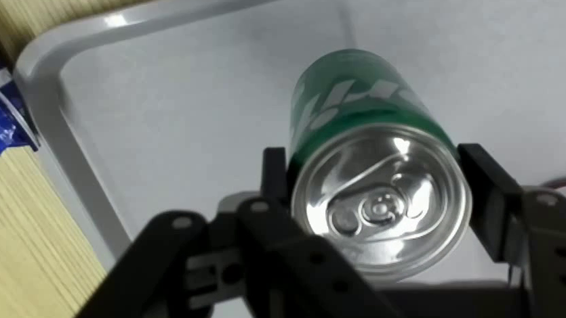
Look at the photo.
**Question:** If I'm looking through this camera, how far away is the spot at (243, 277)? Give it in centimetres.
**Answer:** 12.1 centimetres

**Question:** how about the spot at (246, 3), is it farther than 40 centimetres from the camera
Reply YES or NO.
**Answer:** NO

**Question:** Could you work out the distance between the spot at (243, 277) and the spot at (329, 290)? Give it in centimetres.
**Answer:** 4.0 centimetres

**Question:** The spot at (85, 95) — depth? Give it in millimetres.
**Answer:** 305 millimetres

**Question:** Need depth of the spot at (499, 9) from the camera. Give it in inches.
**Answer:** 10.4 inches

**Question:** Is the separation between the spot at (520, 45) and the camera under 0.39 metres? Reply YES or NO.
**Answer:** YES

